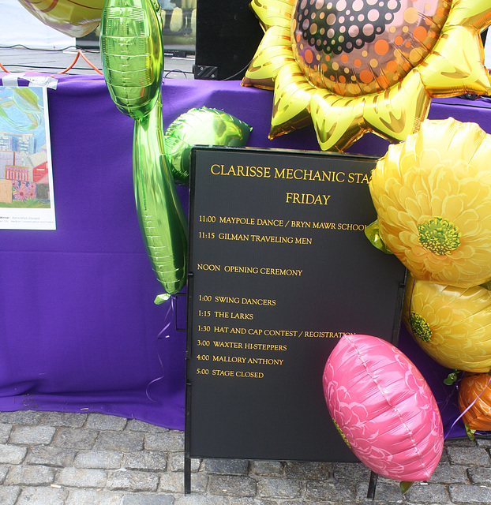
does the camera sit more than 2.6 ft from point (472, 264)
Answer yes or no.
Yes.
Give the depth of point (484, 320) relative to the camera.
Around 6.9 ft.
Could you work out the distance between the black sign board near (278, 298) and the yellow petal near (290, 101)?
Around 1.9 ft.
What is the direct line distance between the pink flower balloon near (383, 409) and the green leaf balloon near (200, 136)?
Around 3.1 ft.
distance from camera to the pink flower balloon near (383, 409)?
Around 6.3 ft.
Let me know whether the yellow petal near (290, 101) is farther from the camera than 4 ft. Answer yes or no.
Yes.
